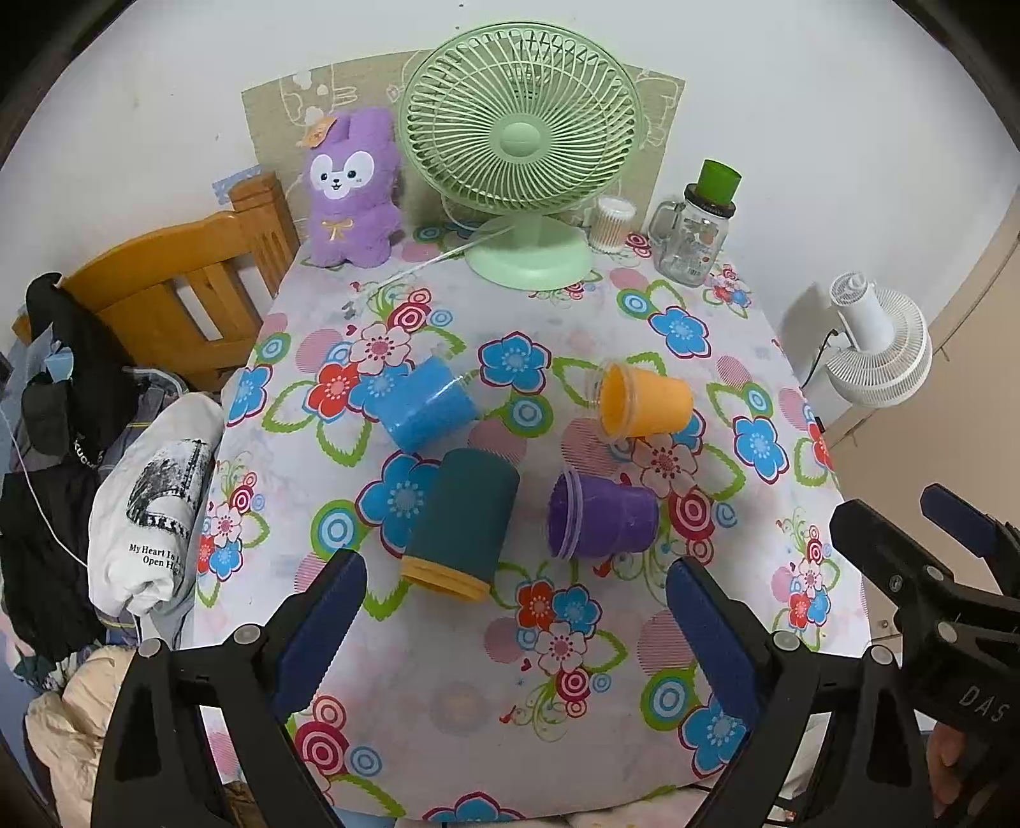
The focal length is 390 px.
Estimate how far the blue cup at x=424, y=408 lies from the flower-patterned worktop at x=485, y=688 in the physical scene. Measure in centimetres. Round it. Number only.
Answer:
23
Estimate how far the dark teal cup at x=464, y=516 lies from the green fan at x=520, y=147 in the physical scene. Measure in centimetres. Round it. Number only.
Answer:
30
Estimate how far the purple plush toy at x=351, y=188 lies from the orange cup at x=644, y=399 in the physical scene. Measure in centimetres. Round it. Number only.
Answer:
42
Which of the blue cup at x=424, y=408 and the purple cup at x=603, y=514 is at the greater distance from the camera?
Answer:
blue cup
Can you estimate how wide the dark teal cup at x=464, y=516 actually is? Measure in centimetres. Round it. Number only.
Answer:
6
